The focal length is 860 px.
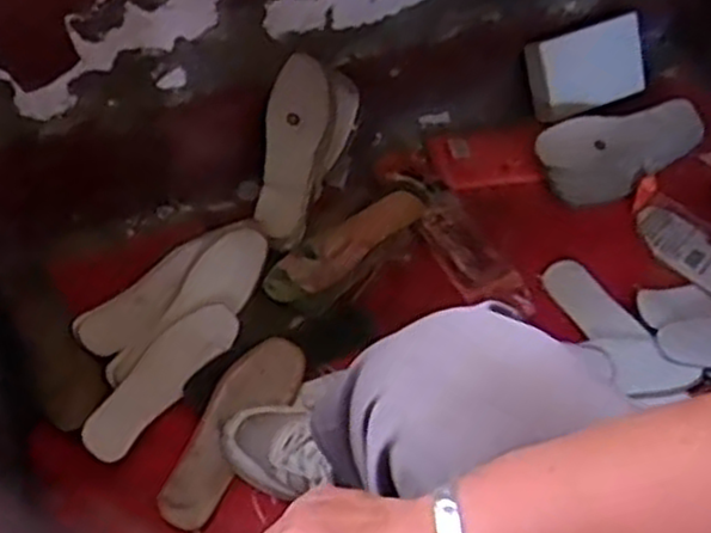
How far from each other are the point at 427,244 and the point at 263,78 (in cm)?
27.2

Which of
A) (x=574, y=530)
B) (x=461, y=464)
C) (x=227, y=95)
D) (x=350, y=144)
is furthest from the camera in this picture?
(x=350, y=144)

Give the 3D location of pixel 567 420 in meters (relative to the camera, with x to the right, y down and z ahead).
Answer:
(0.108, 0.079, 0.448)

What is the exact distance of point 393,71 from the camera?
1072 millimetres

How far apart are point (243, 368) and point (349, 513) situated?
0.539 m

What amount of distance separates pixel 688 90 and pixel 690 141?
0.313 ft

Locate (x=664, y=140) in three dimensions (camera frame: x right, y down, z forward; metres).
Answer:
(0.393, -0.158, 1.159)

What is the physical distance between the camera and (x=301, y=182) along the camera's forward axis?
1056mm

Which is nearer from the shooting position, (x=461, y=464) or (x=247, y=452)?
(x=461, y=464)

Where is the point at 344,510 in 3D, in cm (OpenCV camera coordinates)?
(-0.5, 11.5, 40.0)

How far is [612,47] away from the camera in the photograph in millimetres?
1161

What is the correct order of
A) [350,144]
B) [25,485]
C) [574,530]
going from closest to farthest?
[574,530]
[25,485]
[350,144]

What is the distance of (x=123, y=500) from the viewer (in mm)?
846

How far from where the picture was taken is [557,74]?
1146 mm

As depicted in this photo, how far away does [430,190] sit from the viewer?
107.9 centimetres

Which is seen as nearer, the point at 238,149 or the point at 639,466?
the point at 639,466

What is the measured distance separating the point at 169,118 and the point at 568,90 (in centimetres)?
52.1

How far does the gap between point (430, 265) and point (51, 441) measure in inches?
18.66

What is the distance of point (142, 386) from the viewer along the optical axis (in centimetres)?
88.8

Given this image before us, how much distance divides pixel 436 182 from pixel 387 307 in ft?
0.597

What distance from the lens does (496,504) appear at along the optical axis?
0.393m

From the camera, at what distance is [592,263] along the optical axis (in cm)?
106.8

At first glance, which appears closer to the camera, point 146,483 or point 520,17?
point 146,483
